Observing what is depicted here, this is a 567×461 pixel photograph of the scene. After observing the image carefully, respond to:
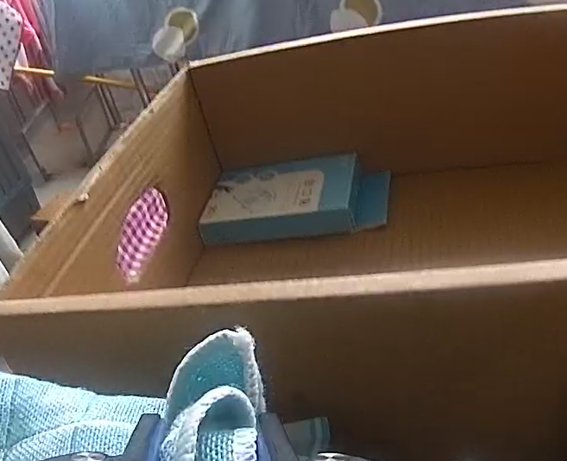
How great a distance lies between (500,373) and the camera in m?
0.198

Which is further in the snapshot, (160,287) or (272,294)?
(160,287)

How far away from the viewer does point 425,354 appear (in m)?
0.201

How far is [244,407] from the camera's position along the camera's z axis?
13.4cm

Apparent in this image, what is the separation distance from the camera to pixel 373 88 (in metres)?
0.429

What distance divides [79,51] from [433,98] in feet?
5.888

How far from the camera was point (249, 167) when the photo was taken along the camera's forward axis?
48.2 cm

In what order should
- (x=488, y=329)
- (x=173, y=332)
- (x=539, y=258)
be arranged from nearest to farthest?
(x=488, y=329) → (x=173, y=332) → (x=539, y=258)

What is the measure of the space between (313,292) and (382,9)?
163.6 centimetres

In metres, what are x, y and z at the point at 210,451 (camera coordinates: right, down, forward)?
(-0.015, 0.046, 0.129)

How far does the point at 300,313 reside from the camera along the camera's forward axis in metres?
0.203

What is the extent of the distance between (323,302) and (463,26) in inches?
10.54

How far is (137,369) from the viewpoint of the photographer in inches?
9.22

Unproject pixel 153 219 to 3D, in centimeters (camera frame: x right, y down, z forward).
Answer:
(-7.9, -0.7, 38.6)

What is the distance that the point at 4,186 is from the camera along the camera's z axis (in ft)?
4.991

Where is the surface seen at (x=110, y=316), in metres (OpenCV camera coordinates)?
(-0.061, 0.030, 0.222)

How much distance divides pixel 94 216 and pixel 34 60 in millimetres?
1876

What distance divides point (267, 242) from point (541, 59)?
22.0 centimetres

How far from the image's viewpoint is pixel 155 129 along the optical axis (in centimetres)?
39.8

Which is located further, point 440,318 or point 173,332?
point 173,332

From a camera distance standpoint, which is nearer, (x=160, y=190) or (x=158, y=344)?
(x=158, y=344)

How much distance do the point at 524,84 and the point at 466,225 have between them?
0.105 metres

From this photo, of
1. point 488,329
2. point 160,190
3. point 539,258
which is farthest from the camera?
point 160,190
